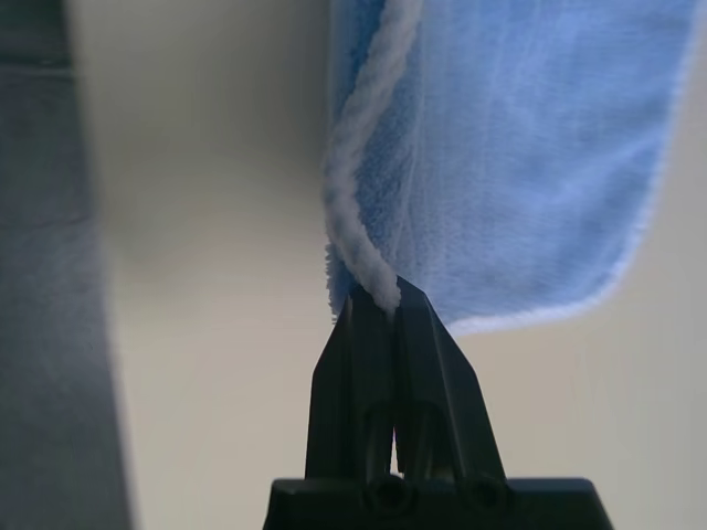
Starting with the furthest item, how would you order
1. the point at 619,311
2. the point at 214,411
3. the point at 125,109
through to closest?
the point at 619,311 > the point at 214,411 > the point at 125,109

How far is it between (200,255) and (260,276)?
0.025 meters

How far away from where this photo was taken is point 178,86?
0.150 m

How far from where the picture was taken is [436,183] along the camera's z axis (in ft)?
0.576

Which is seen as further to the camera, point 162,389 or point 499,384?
point 499,384

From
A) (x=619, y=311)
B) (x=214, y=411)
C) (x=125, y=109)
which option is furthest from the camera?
(x=619, y=311)

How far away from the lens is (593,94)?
0.180 m

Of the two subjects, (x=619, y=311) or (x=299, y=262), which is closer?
(x=299, y=262)

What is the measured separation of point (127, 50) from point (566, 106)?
0.168 m

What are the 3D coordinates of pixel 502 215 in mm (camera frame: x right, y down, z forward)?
(66, -21, 186)

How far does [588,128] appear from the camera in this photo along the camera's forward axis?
0.184m

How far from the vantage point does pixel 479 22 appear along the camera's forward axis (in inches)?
6.59

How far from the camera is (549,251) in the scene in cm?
19.8

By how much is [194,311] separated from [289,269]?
42mm

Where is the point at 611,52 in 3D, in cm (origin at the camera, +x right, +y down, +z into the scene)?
(11.1, -8.9, 18.0)

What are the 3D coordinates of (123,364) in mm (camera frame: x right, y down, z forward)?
(-91, 41, 176)

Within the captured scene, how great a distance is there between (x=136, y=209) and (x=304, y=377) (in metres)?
0.101

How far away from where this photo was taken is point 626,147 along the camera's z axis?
0.626 feet

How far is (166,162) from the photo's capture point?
0.512 ft

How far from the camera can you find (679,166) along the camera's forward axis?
0.718 ft

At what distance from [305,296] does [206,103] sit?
8.5 centimetres

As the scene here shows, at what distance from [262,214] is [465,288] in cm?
9.4
